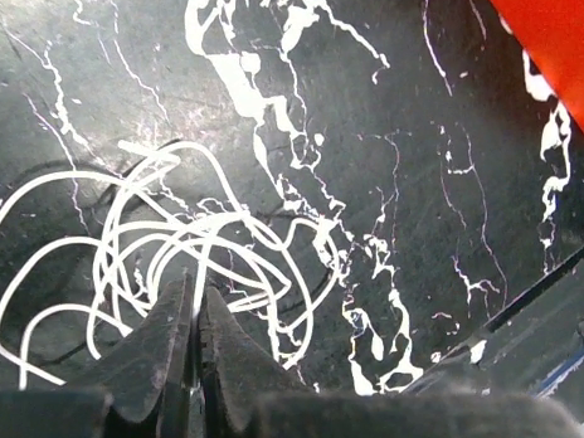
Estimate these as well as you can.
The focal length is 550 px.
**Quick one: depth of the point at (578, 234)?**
0.337 meters.

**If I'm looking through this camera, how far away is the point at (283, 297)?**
0.235 meters.

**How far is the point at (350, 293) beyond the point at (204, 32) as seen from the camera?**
0.067 meters.

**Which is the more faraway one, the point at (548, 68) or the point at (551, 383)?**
The point at (551, 383).

